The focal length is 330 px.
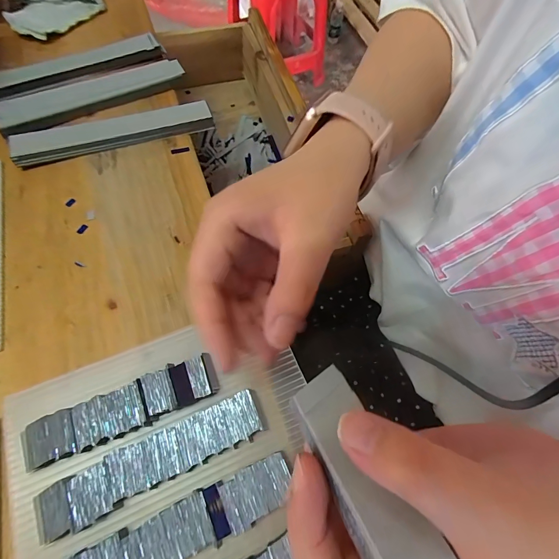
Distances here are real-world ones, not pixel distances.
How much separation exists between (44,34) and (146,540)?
428 millimetres

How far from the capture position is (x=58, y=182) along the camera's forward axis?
0.26 meters

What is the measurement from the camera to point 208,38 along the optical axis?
19.91 inches

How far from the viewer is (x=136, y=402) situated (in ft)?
0.59

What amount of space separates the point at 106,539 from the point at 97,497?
18 millimetres

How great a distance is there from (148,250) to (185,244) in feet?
0.09

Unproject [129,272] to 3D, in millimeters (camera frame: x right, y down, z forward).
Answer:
(-102, -5, 224)

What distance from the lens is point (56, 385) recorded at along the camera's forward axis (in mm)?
180

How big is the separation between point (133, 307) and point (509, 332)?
23.4 centimetres

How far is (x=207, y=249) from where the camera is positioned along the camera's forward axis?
0.15m

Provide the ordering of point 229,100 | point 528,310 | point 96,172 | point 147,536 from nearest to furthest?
point 147,536, point 528,310, point 96,172, point 229,100

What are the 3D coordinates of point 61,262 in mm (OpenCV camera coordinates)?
(-148, -11, 224)

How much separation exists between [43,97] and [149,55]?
0.10 metres

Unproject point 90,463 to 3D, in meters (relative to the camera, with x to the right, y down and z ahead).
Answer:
(-0.094, 0.092, 0.166)

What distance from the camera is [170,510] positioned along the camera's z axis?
160 mm

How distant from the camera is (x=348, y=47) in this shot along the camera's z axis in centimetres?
174.3

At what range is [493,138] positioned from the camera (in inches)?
6.96

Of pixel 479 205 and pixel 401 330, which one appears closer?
pixel 479 205

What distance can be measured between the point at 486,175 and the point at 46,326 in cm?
27.3

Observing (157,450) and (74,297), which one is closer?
(157,450)

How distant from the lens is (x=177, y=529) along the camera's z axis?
0.16 metres

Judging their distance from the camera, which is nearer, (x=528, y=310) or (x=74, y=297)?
(x=528, y=310)

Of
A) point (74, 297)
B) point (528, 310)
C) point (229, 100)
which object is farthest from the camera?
point (229, 100)
